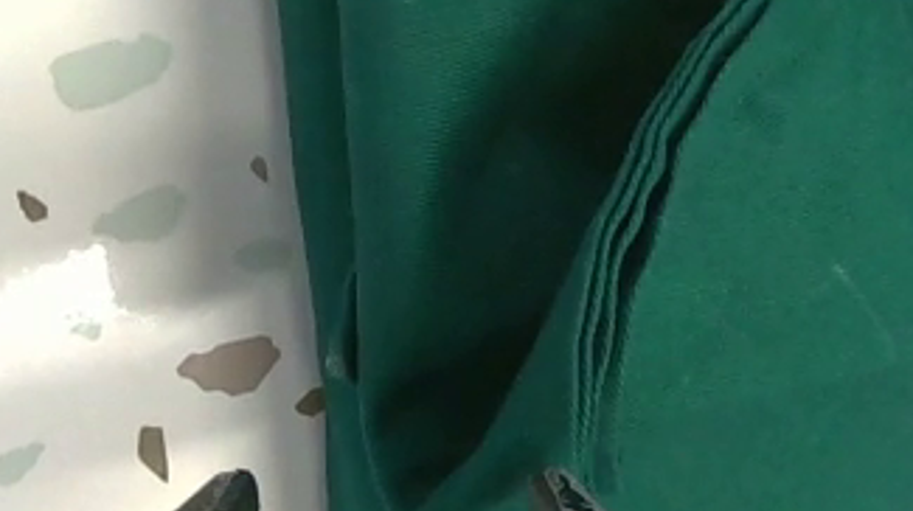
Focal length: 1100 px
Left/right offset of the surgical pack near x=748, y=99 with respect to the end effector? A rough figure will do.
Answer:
6 cm to the right, more or less.
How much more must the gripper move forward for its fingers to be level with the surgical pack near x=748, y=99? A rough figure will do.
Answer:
Around 6 cm forward.
